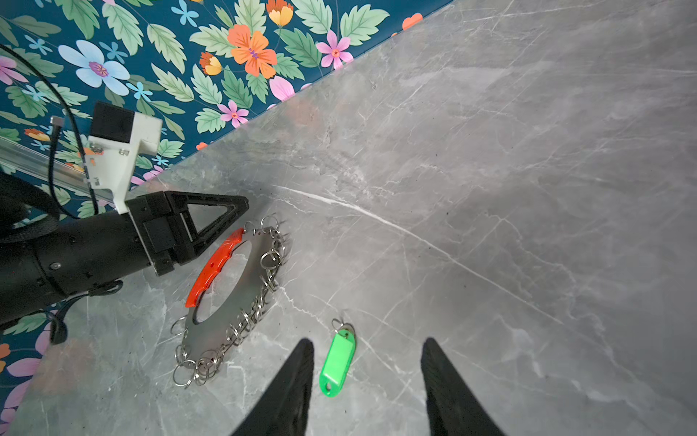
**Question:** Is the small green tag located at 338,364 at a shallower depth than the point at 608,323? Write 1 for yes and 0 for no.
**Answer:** 0

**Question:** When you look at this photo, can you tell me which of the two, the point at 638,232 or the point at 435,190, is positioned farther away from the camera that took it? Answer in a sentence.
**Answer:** The point at 435,190 is further away.

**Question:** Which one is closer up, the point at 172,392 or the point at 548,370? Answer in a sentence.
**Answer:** Pretty sure it's the point at 548,370.

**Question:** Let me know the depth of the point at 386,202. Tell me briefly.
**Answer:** Close to 25.0cm.

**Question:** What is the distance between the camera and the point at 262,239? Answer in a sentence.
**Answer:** I'd estimate 30.9cm.

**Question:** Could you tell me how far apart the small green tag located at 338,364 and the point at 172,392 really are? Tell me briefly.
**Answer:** Estimated: 22.5cm.

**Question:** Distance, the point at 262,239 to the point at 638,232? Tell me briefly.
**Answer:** Looks like 34.0cm.

